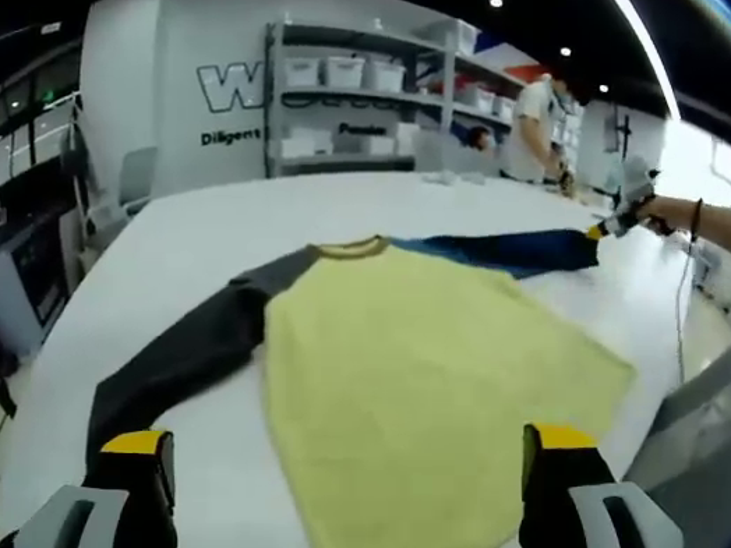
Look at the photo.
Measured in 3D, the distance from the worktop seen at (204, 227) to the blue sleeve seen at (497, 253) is 0.567 m.
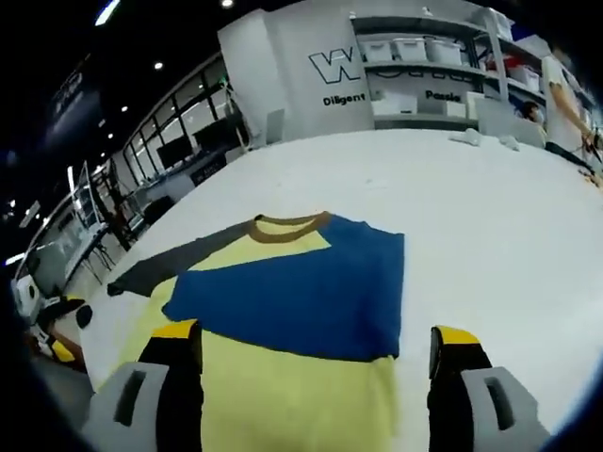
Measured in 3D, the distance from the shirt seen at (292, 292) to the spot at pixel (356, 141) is 0.638 m.
